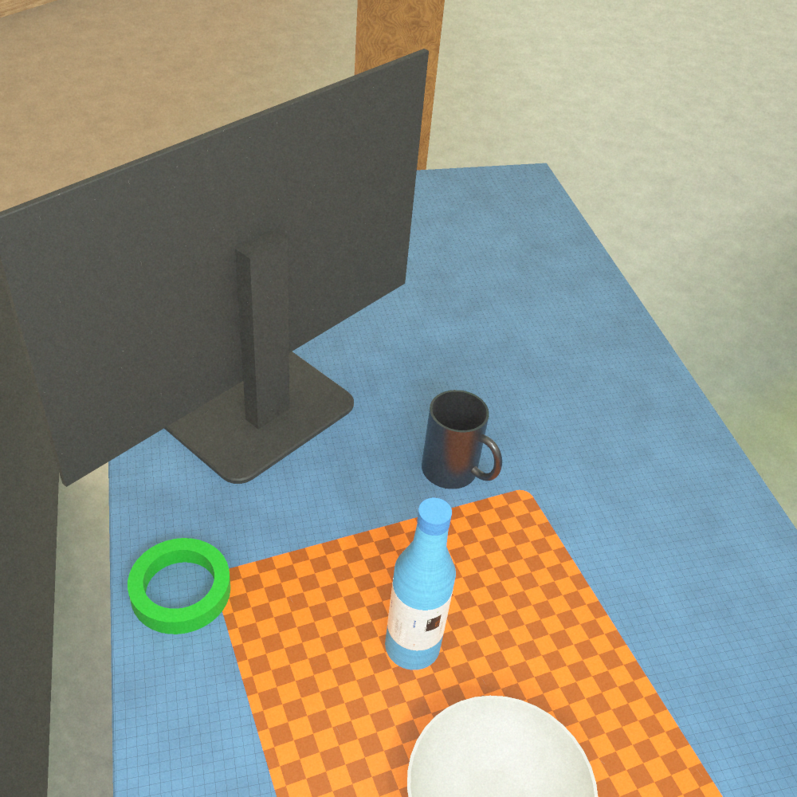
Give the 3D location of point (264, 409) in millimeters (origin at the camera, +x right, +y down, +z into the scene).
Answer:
(-173, 14, 1141)

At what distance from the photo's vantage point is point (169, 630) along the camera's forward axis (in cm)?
93.9

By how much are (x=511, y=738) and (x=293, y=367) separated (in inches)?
23.22

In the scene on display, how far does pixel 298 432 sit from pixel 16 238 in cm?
47.5

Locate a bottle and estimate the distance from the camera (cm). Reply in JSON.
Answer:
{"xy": [422, 590], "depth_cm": 83.7}

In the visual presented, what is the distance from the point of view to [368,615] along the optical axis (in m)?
0.979

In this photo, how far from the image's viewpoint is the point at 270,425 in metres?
1.161

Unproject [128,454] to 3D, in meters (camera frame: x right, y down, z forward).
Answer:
(-0.341, 0.071, 1.120)

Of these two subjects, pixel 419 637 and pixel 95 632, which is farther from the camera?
pixel 95 632

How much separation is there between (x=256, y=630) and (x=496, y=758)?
283 mm

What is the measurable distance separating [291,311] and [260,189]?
19.7 cm

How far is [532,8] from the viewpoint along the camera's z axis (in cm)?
409.2

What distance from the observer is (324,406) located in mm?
1194

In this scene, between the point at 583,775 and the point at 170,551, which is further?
the point at 170,551

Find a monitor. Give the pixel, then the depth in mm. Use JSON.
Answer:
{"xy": [217, 276], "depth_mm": 982}

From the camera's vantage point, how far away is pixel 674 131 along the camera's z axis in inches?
130.42

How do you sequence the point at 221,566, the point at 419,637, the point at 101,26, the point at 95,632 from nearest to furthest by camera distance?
the point at 419,637 < the point at 221,566 < the point at 95,632 < the point at 101,26

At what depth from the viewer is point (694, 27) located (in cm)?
407.7

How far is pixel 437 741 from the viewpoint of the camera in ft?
2.788
